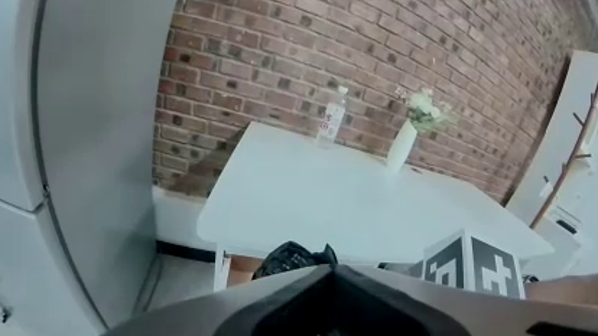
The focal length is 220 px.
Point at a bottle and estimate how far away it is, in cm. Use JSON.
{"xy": [334, 114], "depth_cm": 71.0}
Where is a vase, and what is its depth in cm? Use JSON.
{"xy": [402, 147], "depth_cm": 79.6}
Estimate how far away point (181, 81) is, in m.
0.657
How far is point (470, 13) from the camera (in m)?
0.785
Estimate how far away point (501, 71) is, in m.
0.948
